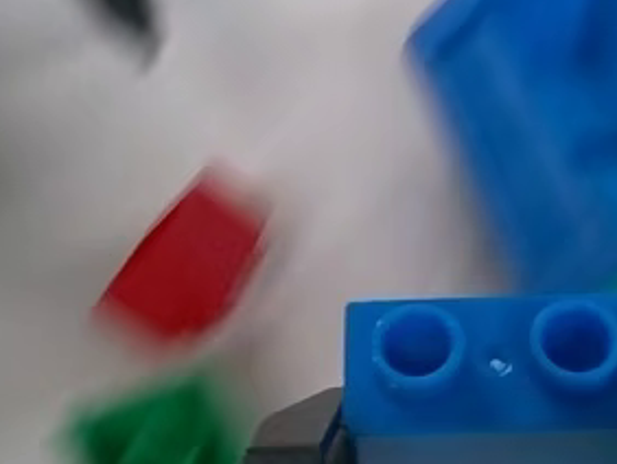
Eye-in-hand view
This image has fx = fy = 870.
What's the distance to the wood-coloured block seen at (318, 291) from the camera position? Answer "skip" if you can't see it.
skip
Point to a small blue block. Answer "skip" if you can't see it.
(495, 392)
